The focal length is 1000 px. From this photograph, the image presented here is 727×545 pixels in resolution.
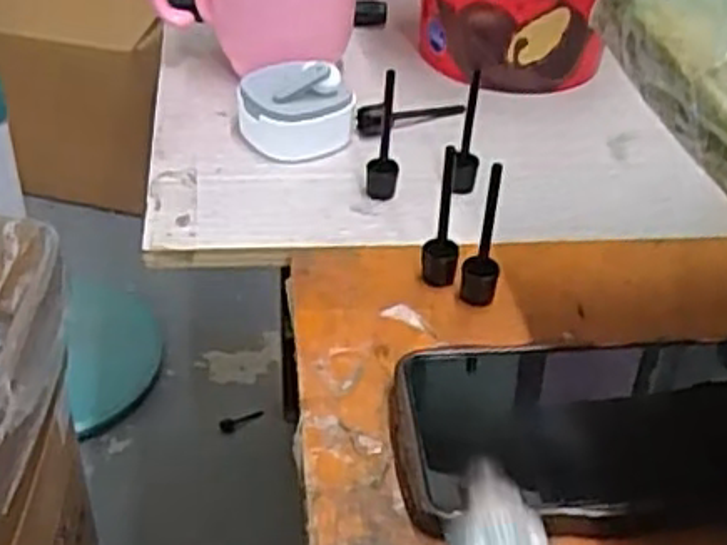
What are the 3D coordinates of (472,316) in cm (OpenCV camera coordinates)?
(4.4, 1.8, 40.4)

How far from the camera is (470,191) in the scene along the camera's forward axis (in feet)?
1.557

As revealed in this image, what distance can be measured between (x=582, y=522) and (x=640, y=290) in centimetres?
12.9

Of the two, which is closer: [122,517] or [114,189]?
[122,517]

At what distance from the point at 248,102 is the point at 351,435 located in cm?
20.7

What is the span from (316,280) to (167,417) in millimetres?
954

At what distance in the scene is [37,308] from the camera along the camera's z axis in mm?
823

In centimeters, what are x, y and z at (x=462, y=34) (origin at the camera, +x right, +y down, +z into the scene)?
(5.4, -13.0, 54.7)

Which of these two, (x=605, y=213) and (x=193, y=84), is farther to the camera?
(x=193, y=84)

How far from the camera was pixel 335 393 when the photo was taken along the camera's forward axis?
1.213ft

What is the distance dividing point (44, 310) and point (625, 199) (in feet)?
1.713

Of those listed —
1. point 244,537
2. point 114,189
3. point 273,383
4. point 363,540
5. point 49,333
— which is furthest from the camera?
point 114,189

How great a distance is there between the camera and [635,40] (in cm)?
32.0

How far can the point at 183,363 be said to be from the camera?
1414 mm

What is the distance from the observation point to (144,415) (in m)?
1.345

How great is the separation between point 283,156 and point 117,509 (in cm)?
85.4

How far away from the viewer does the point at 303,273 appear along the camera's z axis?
426 millimetres

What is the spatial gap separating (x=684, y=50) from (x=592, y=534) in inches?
6.03

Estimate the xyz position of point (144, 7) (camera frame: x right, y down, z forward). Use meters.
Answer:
(-0.360, -0.435, 1.637)

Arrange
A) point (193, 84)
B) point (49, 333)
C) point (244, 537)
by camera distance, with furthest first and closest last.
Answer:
point (244, 537) → point (49, 333) → point (193, 84)

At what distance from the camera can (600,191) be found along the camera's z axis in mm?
494

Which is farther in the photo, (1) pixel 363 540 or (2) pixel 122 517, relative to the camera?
(2) pixel 122 517

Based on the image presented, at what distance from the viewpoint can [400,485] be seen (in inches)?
13.17
